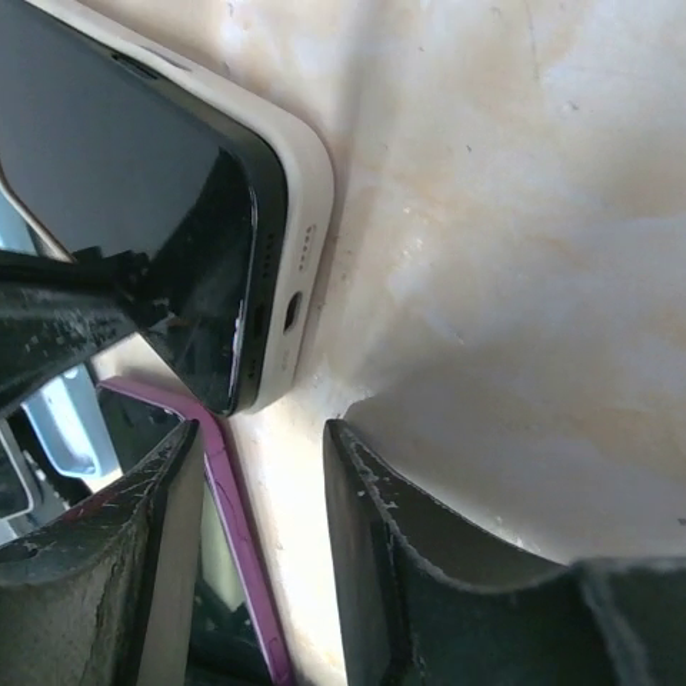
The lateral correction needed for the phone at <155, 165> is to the left.
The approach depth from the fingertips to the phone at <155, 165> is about 4 centimetres.
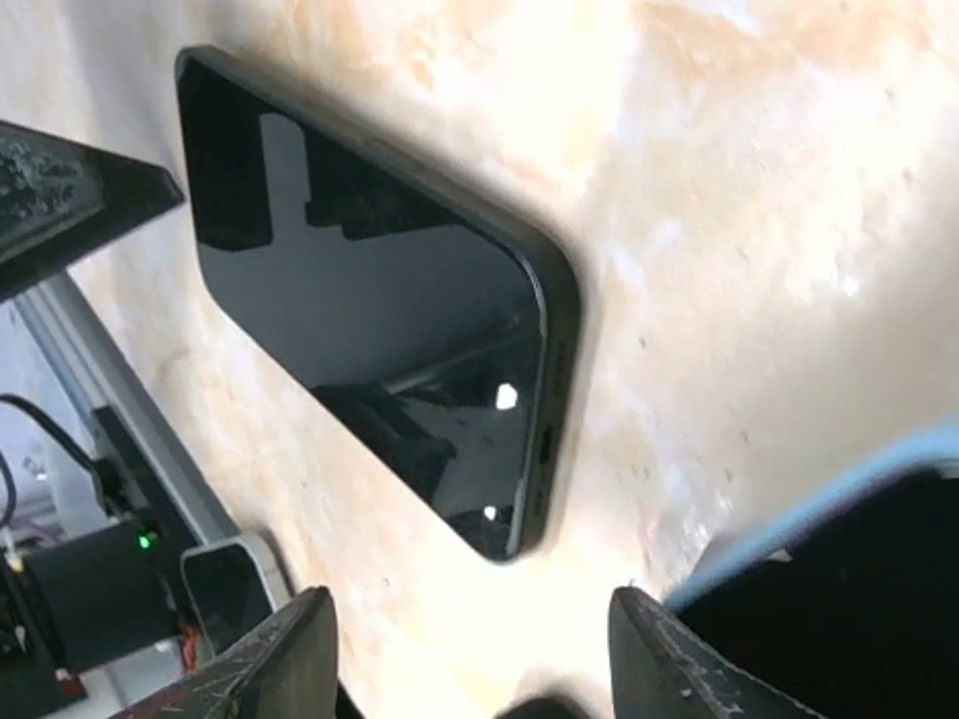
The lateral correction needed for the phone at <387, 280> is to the left.
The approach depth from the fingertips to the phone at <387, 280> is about 7 centimetres.
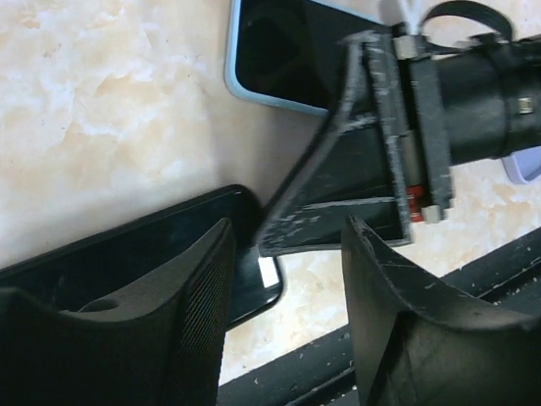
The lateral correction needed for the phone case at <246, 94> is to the left.
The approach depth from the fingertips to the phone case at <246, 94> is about 11 centimetres.
